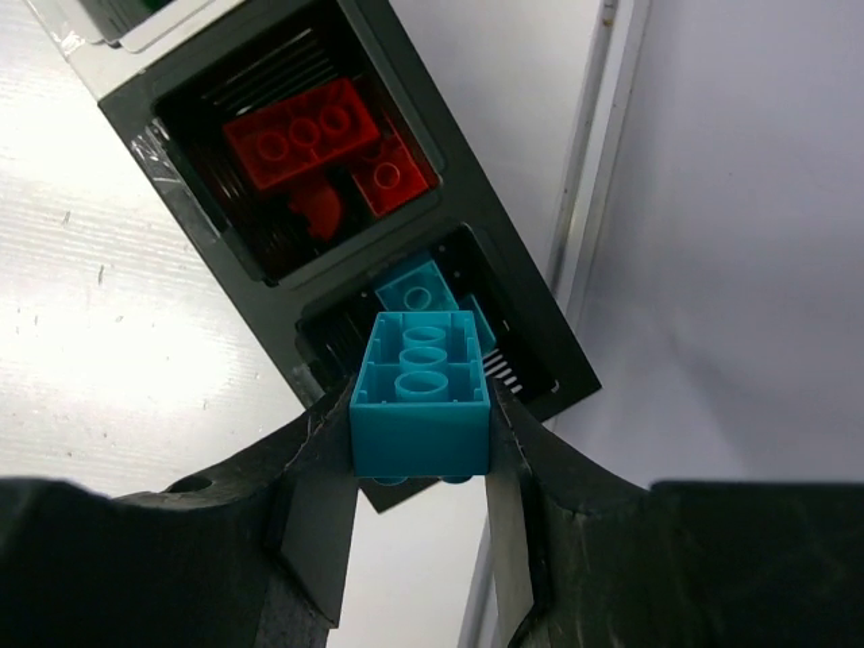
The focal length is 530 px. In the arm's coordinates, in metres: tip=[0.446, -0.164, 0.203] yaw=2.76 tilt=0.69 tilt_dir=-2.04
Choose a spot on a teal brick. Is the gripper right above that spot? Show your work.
Teal brick: at (419, 392)
Going straight down, the gripper lands at: (423, 387)
Offset right in the picture ~ -0.002 m
Offset up in the picture ~ 0.007 m
Picture right, in the arm's axes = (cos(yaw), sin(yaw)) = (cos(2.76), sin(2.76)) = (-0.928, 0.372)
Picture up, in the arm's axes = (-sin(yaw), cos(yaw)) = (-0.372, -0.928)
Move = offset right * picture right + offset up * picture up = -0.002 * (-0.928, 0.372) + 0.007 * (-0.372, -0.928) = (-0.001, -0.007) m
New position = tip + move = (0.446, -0.164) + (-0.001, -0.007) = (0.445, -0.171) m
Length of the move = sqrt((-0.001)**2 + (-0.007)**2) = 0.007 m
Lined up (within 0.02 m)? 0.007 < 0.02, so yes
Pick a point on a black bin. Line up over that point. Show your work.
Black bin: at (554, 367)
Going straight down, the gripper lands at: (423, 387)
Offset right in the picture ~ 0.053 m
Offset up in the picture ~ -0.011 m, ignoring height (the point only appears above the landing spot because of the viewpoint)
Picture right, in the arm's axes = (cos(yaw), sin(yaw)) = (cos(2.76), sin(2.76)) = (-0.928, 0.372)
Picture up, in the arm's axes = (-sin(yaw), cos(yaw)) = (-0.372, -0.928)
Move = offset right * picture right + offset up * picture up = 0.053 * (-0.928, 0.372) + (-0.011) * (-0.372, -0.928) = (-0.045, 0.030) m
New position = tip + move = (0.446, -0.164) + (-0.045, 0.030) = (0.401, -0.134) m
Length of the move = sqrt((-0.045)**2 + 0.030**2) = 0.054 m
Lined up before moving (within 0.02 m)? 0.054 >= 0.02, so no
